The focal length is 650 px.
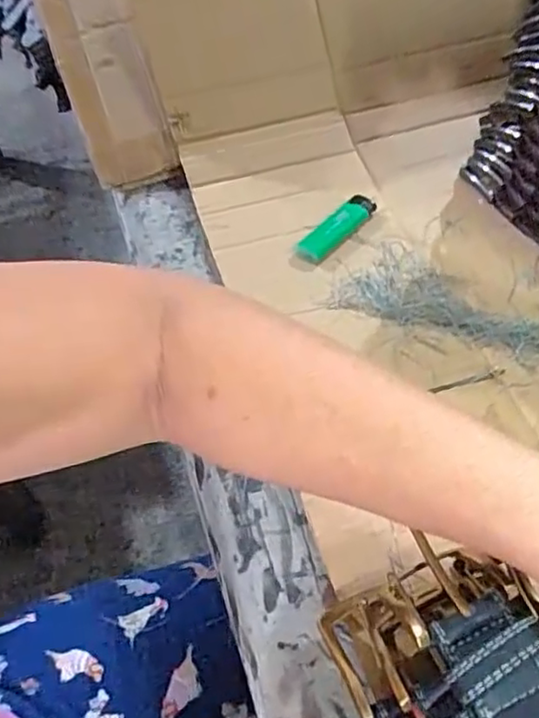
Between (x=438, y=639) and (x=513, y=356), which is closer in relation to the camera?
(x=438, y=639)

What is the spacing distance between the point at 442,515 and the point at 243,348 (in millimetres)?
103

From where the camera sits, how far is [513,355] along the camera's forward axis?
418 mm

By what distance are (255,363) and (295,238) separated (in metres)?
0.274

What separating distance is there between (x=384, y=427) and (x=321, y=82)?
1.419ft

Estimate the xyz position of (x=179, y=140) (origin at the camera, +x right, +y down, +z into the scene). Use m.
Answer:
(-0.076, -0.191, 0.584)

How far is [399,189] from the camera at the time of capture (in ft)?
1.800

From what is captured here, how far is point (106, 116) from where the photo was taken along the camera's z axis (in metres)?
0.665

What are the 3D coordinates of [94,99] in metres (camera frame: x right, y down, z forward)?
(-0.165, -0.250, 0.658)

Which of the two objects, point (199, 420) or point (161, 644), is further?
point (161, 644)

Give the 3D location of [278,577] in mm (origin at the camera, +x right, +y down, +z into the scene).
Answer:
(6, 114, 338)

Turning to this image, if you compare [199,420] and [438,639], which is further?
[199,420]

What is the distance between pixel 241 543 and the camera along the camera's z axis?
356mm

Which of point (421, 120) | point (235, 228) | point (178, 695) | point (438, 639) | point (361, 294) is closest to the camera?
point (438, 639)

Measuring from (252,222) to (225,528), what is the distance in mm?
269

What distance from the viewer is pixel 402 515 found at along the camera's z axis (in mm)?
257

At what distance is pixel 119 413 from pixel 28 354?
0.041 m

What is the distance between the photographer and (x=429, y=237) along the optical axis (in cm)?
50.5

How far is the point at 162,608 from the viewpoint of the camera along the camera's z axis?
433mm

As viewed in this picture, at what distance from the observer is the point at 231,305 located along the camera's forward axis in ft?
0.919

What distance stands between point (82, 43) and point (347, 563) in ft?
1.703

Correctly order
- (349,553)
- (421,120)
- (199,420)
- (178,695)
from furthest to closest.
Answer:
(421,120) > (178,695) > (349,553) > (199,420)

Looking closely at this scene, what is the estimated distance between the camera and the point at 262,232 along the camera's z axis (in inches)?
20.77
